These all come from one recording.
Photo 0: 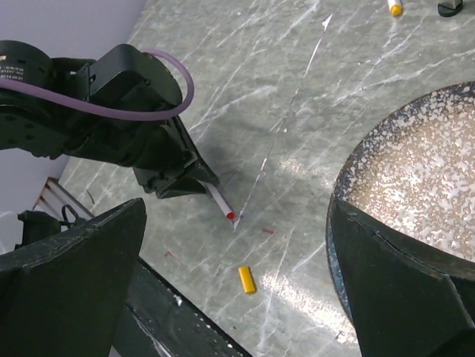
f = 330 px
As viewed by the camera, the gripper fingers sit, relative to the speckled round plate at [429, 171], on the left.
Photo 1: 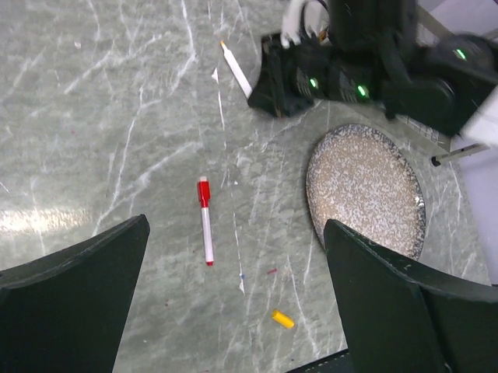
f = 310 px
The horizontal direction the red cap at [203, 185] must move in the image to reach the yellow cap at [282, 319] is right.
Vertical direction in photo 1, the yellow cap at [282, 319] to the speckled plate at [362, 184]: up.
